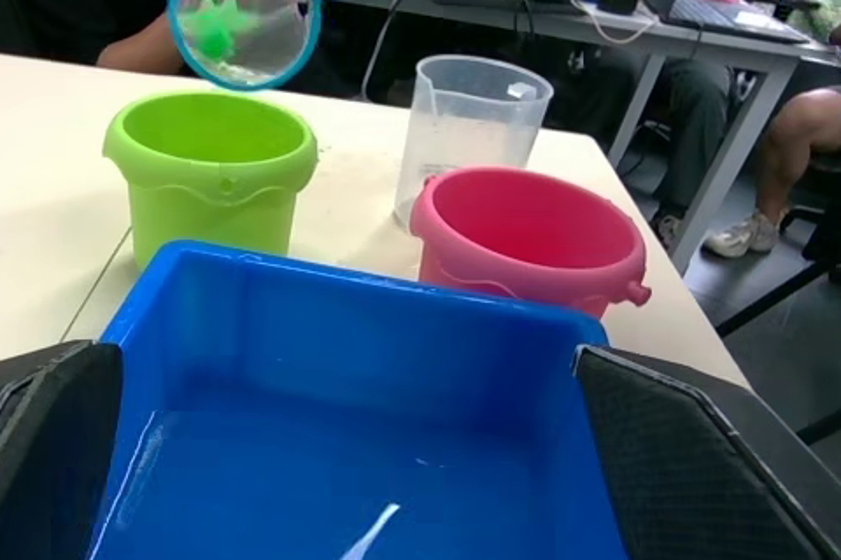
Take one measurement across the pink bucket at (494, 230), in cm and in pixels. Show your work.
Real span ≈ 10.6 cm
Edge pixels: (412, 214), (645, 261)
Span in the image = √((645 − 412)² + (261 − 214)²) = 238 px
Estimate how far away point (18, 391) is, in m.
0.071
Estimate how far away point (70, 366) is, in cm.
8.0
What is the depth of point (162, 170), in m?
0.328
